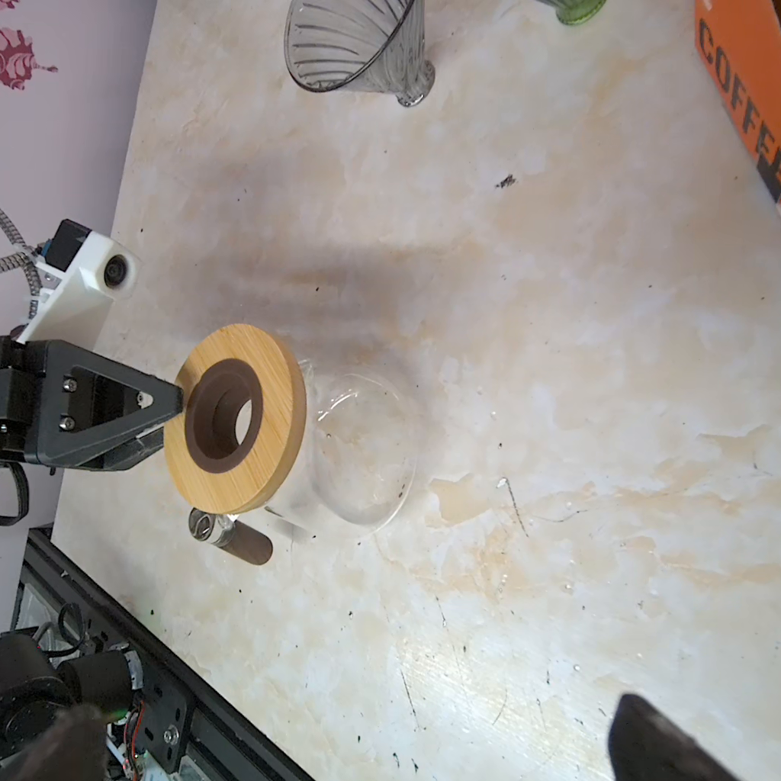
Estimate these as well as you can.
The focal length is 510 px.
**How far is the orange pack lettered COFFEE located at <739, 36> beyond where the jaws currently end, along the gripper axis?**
19.5 cm

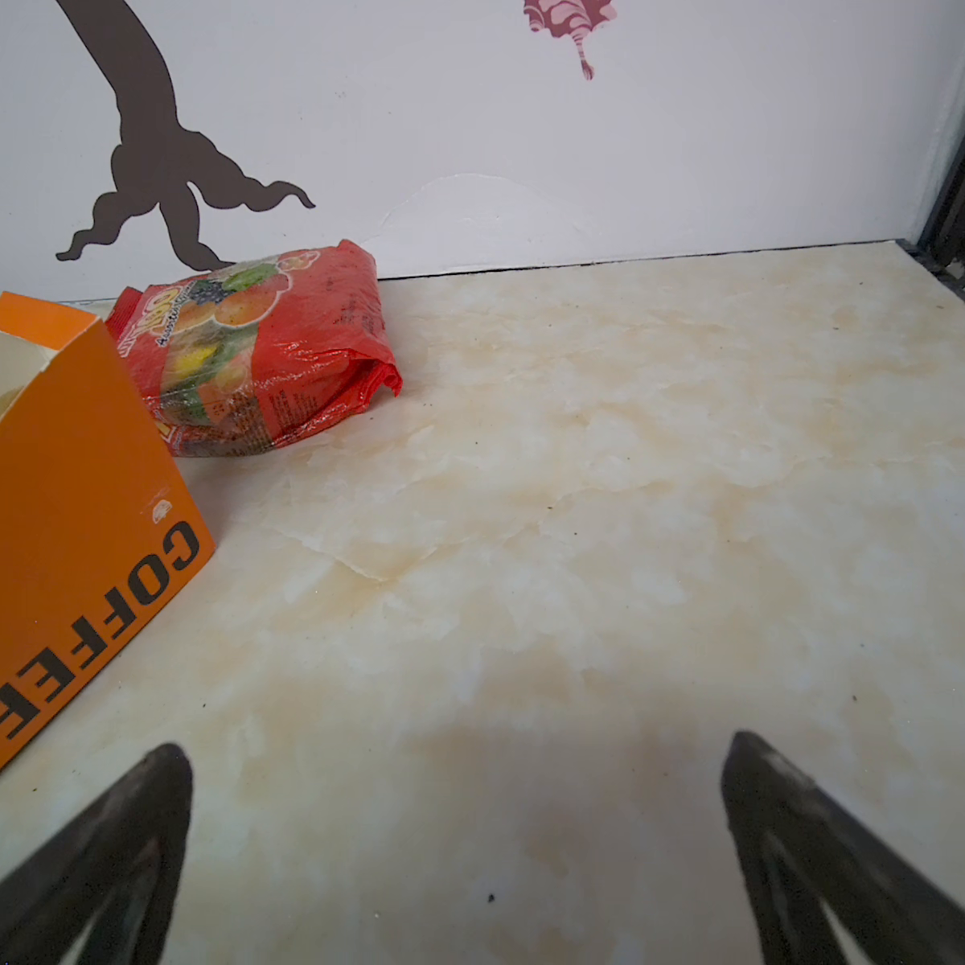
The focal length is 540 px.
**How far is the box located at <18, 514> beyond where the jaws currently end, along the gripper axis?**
8.1 cm

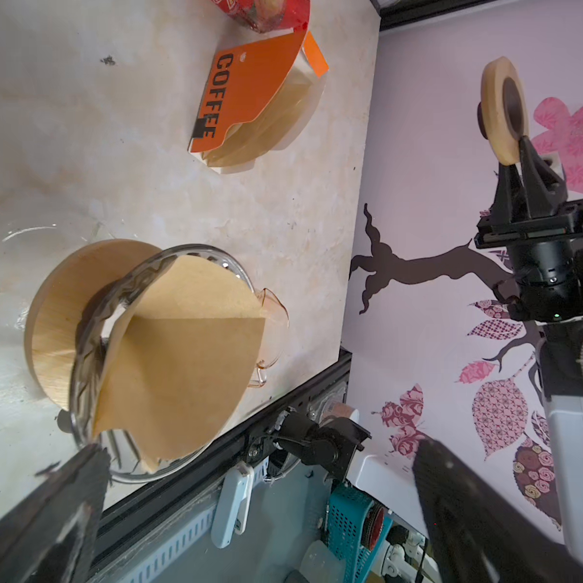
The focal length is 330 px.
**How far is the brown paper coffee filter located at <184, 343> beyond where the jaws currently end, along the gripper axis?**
9.9 cm

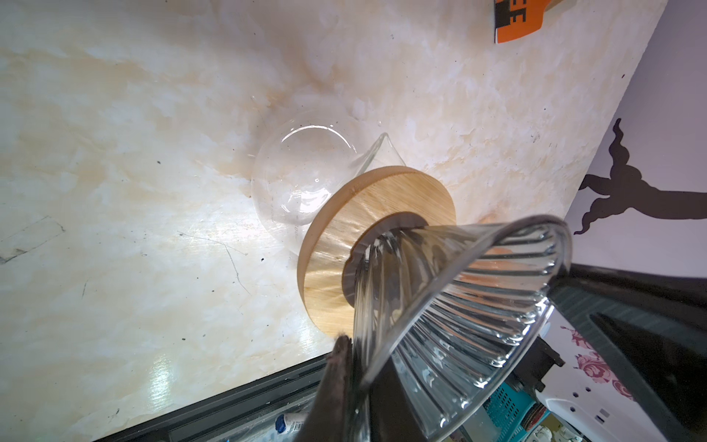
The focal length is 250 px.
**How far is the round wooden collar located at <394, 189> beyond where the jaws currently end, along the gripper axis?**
5.1 cm

